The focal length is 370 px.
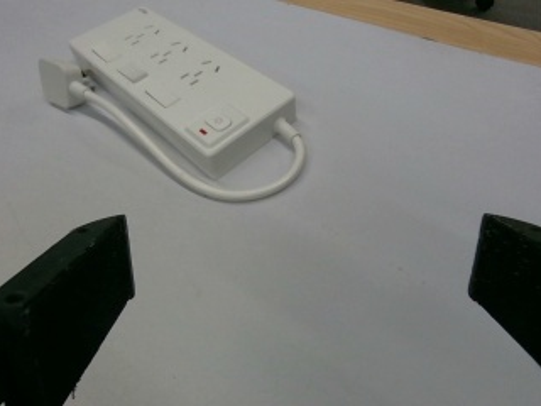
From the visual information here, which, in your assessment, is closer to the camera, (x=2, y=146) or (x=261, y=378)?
(x=261, y=378)

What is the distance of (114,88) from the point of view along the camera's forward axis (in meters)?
0.308

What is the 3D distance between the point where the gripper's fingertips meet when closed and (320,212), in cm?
13.0

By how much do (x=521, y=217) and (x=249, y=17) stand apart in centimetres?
31.6

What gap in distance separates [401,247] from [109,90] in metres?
0.273

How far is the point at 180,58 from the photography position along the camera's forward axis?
30.9cm

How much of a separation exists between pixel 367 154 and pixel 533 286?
198mm

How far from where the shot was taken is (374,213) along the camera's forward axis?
0.777ft

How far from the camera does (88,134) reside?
297 mm

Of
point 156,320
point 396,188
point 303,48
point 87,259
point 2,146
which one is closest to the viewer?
point 87,259

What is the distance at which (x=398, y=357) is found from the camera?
186mm

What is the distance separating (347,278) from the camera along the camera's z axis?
0.697ft

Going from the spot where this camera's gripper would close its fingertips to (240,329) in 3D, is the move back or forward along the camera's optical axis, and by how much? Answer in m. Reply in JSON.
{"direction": "forward", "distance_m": 0.086}

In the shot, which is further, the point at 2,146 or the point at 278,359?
the point at 2,146

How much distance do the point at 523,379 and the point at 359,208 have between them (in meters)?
0.121

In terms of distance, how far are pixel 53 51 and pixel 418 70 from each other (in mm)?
360

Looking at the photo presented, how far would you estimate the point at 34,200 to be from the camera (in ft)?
0.853

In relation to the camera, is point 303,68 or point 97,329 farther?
point 303,68

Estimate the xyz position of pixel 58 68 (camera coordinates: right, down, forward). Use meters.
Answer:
(-0.171, -0.109, 0.293)

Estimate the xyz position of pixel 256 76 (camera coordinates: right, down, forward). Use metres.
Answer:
(-0.011, -0.099, 0.287)

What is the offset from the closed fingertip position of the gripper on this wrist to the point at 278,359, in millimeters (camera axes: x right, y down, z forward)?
(-4, 74, 76)

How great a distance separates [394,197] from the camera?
9.59 inches

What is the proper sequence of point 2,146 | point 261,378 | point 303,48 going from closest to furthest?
point 261,378, point 2,146, point 303,48

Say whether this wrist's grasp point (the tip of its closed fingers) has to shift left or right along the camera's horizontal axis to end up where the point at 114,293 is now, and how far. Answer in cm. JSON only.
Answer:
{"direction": "left", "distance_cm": 4.3}

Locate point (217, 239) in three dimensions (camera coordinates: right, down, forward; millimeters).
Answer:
(-34, 23, 233)

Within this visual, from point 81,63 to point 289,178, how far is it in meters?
0.236

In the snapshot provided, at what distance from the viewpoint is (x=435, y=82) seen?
0.310m
